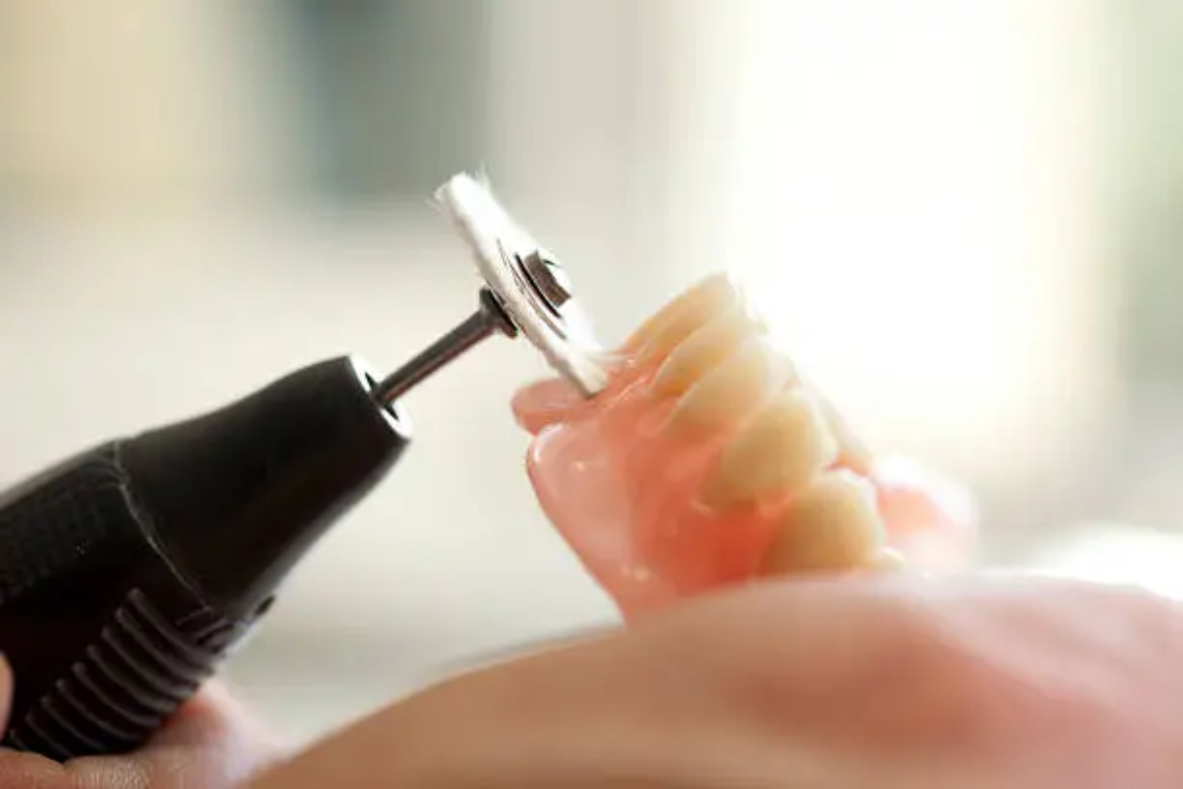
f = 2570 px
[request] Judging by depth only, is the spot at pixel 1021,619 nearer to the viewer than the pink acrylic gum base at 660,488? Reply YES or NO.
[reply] YES
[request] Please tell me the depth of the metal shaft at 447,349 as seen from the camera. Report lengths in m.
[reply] I'd estimate 0.227 m.
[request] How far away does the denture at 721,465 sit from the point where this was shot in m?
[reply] I'd estimate 0.221 m.
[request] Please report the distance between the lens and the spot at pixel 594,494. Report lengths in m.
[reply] I'd say 0.224 m.
